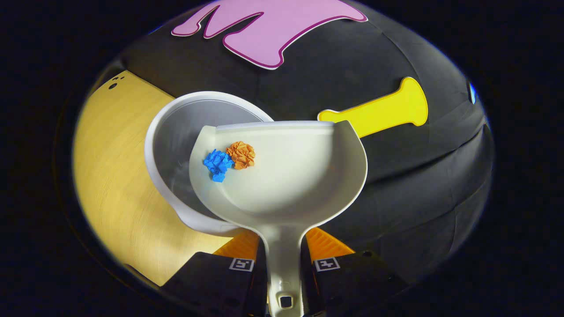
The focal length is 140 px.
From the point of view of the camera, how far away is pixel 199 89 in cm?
25.2

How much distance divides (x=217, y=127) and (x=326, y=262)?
204mm

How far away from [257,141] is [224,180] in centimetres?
6.9

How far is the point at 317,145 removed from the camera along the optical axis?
0.559 ft

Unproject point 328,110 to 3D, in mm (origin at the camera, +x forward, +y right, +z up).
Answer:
(302, 109, 138)

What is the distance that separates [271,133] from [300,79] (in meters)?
0.18

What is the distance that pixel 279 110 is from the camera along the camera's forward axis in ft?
1.06

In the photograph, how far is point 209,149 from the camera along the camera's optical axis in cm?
16.5

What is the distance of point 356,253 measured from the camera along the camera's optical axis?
6.5 cm

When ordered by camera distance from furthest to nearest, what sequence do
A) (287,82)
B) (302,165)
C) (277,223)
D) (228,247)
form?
(287,82) > (302,165) > (277,223) > (228,247)

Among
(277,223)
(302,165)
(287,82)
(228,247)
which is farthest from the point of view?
(287,82)

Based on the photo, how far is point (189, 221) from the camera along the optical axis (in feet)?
0.32

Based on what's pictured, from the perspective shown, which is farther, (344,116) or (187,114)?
(344,116)

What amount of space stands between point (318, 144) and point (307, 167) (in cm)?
3.7

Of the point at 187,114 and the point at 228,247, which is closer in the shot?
the point at 228,247

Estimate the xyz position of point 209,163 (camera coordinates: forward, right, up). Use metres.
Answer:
(0.153, -0.089, -0.002)

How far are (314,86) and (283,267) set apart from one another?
330mm

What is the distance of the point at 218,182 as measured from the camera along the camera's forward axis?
0.16 meters

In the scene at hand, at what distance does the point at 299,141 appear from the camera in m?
0.17

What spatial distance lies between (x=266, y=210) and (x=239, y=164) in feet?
0.23

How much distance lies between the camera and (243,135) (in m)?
0.17

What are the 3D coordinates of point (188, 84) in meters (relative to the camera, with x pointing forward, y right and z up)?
(0.231, -0.228, 0.211)

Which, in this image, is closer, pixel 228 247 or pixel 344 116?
pixel 228 247
